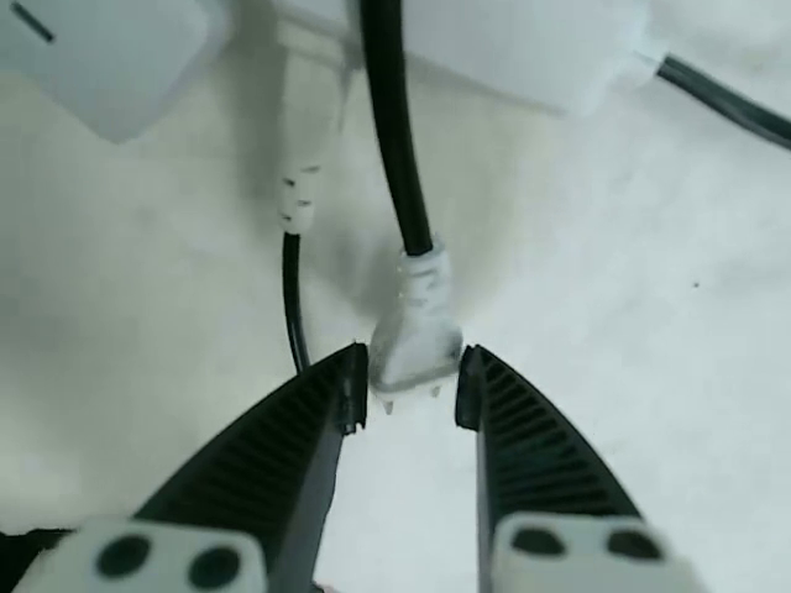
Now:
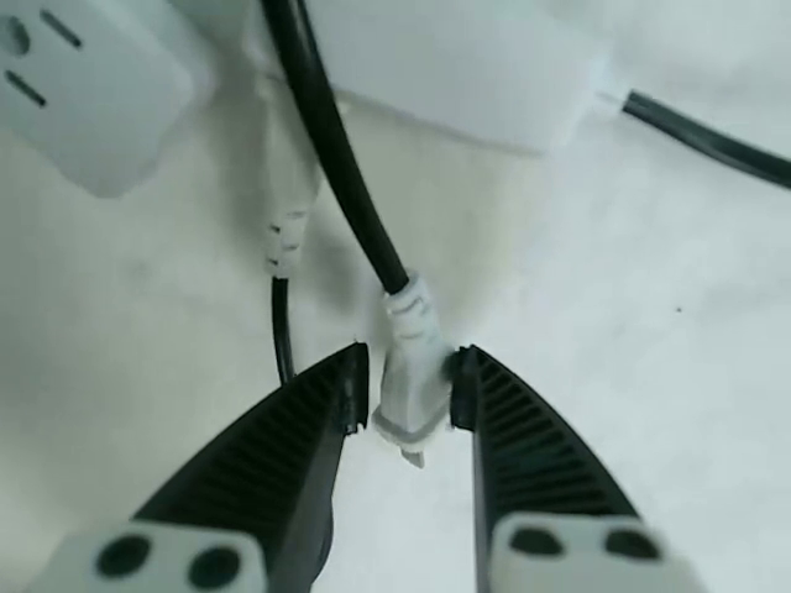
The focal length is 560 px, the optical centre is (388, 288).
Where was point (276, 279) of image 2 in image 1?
[288, 235]
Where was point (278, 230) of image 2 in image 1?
[292, 184]
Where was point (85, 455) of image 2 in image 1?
[88, 407]
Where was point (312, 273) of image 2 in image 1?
[322, 234]
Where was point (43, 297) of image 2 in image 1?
[46, 247]
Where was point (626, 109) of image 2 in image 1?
[660, 73]
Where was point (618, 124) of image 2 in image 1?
[652, 88]
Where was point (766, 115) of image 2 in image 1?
out of view
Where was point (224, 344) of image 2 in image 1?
[230, 302]
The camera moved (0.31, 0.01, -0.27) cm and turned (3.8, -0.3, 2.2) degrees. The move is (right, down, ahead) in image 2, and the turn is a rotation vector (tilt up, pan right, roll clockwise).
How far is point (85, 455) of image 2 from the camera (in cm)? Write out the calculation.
Match in image 1: (88, 407)
Lens distortion: small
Corrected for the turn = (88, 407) rotated by (-3.8, 0.3, -2.2) degrees = (92, 458)
Parallax in x = 92 - 85 = 7 px, too small to triangulate
Depth ≈ 15.4 cm
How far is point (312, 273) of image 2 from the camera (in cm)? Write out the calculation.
Match in image 1: (322, 234)
Lens distortion: small
Corrected for the turn = (322, 234) rotated by (-3.8, 0.3, -2.2) degrees = (324, 274)
Parallax in x = 324 - 312 = 12 px
Pixels from centre = 324 - 388 = -64 px
Depth = (focal length × move right - pixels from centre × move ahead) / parallax = (560 × 0.31 - (-64) × (-0.27)) / 12 = (173.6 - 17.28) / 12 = 156.32 / 12 = 13.0 cm
